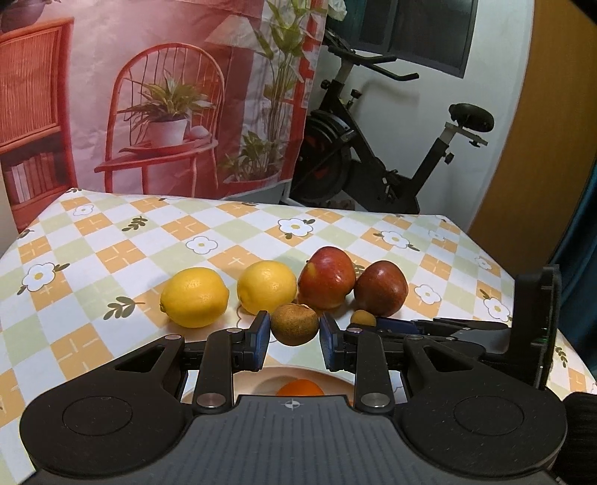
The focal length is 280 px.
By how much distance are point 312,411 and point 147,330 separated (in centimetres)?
23.7

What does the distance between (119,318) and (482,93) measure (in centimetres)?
155.5

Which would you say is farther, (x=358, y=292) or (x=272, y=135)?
(x=272, y=135)

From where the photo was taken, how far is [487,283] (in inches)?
16.02

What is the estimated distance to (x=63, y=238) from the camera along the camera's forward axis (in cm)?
31.0

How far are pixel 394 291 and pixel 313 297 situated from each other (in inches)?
3.38

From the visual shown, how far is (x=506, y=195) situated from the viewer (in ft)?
2.193

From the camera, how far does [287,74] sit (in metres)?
0.989

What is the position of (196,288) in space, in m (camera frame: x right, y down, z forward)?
(-0.085, 0.031, 0.234)

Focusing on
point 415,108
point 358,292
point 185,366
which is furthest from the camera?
point 415,108

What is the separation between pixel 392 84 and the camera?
123.3 centimetres

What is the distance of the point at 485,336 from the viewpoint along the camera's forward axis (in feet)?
0.572

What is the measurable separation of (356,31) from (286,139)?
3.313ft

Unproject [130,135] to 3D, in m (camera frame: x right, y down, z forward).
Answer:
(-0.462, -0.331, 0.649)

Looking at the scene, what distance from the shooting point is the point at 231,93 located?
851 mm

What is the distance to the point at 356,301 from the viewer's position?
1.065 feet

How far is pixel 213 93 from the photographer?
0.794m

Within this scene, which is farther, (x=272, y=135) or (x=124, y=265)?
(x=272, y=135)

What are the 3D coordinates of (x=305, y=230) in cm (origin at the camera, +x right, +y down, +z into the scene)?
(1.9, -3.5, 44.4)

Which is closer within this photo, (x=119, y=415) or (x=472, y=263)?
(x=119, y=415)

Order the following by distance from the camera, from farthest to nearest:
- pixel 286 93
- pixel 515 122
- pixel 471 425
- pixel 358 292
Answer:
pixel 286 93 > pixel 515 122 > pixel 358 292 > pixel 471 425

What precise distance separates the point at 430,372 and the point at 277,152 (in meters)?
1.246

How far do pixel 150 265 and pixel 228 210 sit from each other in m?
0.184
